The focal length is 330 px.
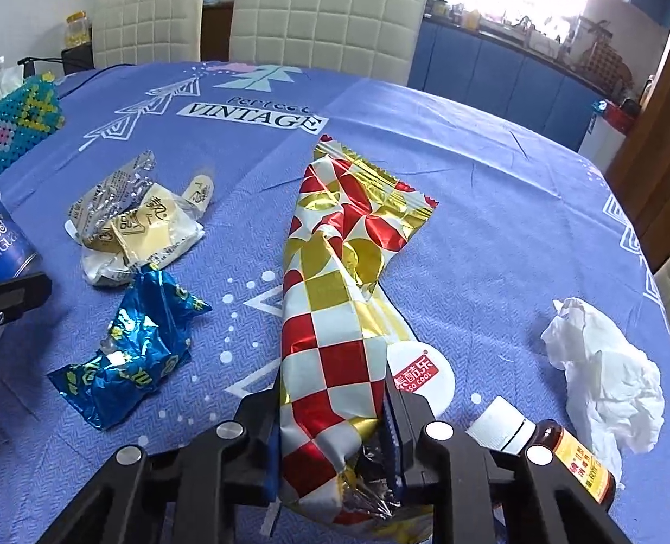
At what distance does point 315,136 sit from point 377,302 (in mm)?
187

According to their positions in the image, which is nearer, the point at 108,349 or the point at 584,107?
the point at 108,349

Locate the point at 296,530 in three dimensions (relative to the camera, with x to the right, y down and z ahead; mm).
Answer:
(-15, 99, 101)

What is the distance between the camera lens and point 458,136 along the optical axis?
13.09 inches

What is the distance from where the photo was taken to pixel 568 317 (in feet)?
0.47

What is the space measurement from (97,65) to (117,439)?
1.07m

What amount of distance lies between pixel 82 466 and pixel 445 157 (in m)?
0.35

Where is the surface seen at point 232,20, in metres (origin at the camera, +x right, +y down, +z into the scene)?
(-0.221, -0.555, 0.555)

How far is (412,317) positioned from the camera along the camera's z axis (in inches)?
6.80

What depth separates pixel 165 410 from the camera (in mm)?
126

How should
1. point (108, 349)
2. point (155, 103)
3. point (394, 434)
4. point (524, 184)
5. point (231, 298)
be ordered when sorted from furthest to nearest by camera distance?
point (155, 103), point (524, 184), point (231, 298), point (108, 349), point (394, 434)

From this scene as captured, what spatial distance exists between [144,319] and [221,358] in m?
0.04

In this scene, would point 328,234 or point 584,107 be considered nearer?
point 328,234

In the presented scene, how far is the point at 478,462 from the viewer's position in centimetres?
6.2

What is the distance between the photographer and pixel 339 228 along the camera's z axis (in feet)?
0.43

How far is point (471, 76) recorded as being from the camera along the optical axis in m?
2.32

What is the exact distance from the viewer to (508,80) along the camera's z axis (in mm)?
2199

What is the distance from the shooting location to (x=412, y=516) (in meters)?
0.07

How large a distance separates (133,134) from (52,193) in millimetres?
109

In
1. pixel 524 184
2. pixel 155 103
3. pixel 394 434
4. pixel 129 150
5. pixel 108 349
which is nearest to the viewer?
pixel 394 434

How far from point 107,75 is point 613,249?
2.768 feet

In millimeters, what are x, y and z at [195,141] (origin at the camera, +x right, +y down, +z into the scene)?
(-129, -123, 276)

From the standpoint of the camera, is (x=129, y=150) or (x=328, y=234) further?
(x=129, y=150)
